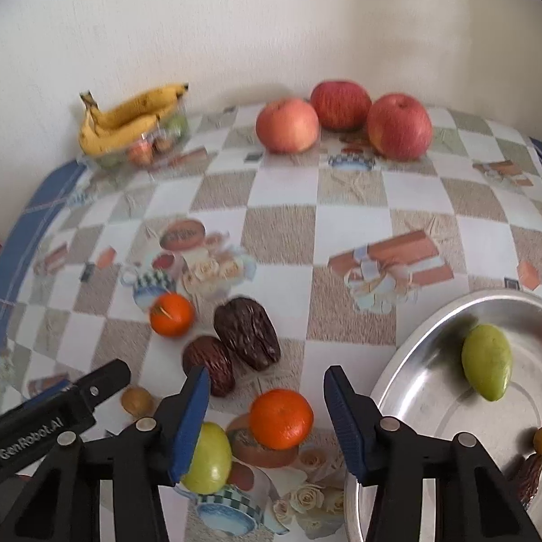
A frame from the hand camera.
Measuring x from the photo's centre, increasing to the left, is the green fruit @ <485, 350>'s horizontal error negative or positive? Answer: Negative
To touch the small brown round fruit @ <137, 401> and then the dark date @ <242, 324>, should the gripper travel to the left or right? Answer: Right
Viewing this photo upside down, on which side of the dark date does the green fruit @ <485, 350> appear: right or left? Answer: Left
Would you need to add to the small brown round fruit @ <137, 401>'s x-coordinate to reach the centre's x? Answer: Yes
